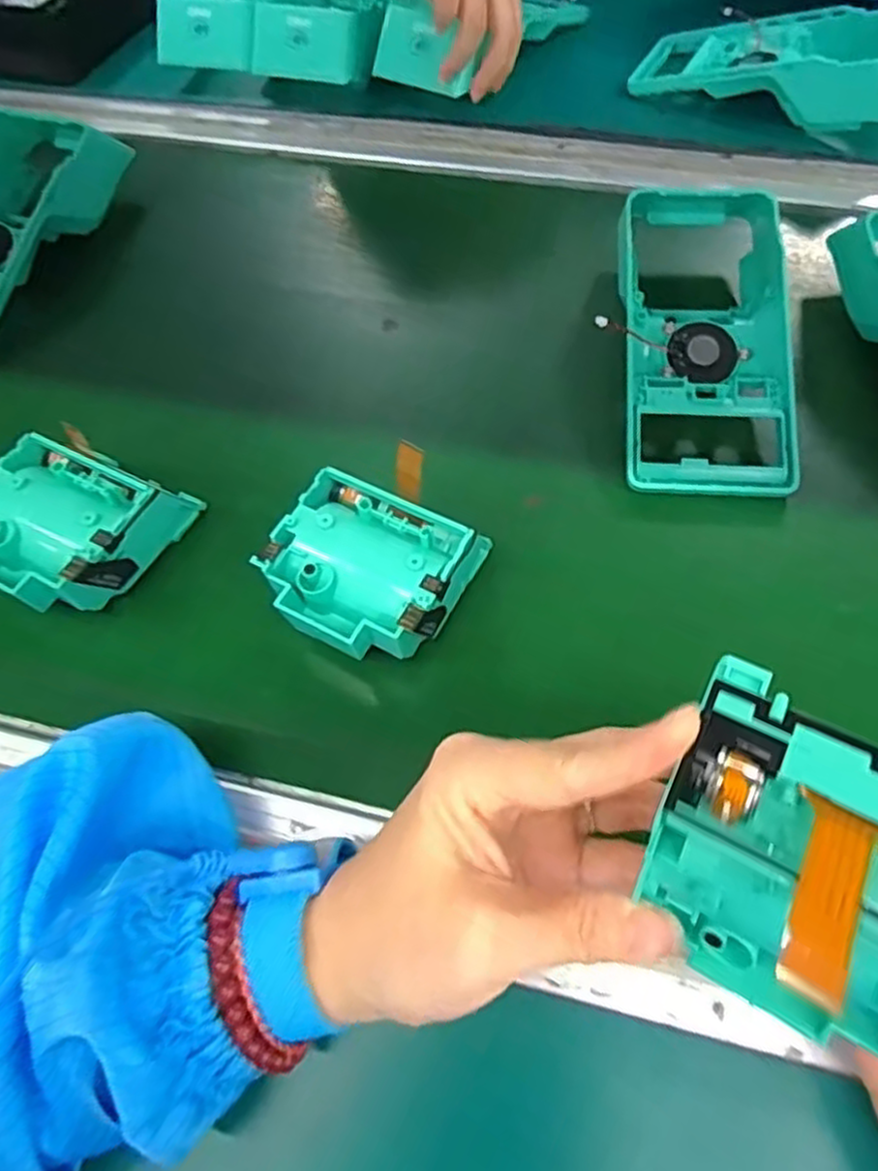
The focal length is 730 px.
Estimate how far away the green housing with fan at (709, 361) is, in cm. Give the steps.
Edges: (699, 191), (715, 495)
Actual size ≈ 15.9 cm
Size in the image = √((715 − 699)² + (495 − 191)²) = 304 px
Distance = focal length × actual size / size in the image = 730 × 15.9 / 304 = 38.2 cm
